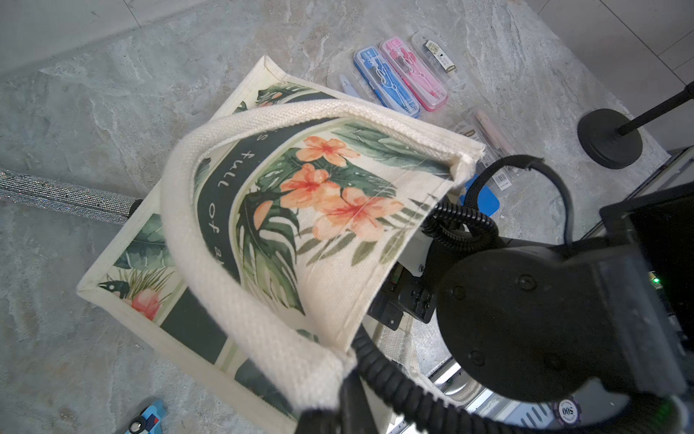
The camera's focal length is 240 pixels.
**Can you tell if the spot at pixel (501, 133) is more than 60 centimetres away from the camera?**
nope

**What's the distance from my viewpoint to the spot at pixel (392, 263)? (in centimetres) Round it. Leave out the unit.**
9

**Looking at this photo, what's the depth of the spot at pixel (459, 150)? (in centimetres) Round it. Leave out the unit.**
13

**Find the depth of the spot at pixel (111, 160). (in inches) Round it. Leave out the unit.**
14

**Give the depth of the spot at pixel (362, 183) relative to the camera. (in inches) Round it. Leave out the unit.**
5

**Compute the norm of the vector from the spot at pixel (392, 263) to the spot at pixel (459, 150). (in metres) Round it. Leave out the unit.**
0.08

